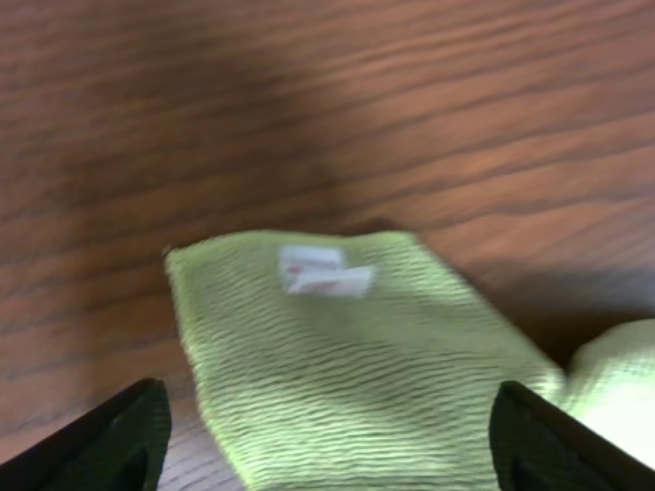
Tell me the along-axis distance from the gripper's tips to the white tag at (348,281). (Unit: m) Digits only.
0.051

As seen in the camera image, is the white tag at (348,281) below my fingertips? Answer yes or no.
no

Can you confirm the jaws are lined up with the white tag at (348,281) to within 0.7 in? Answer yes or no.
yes

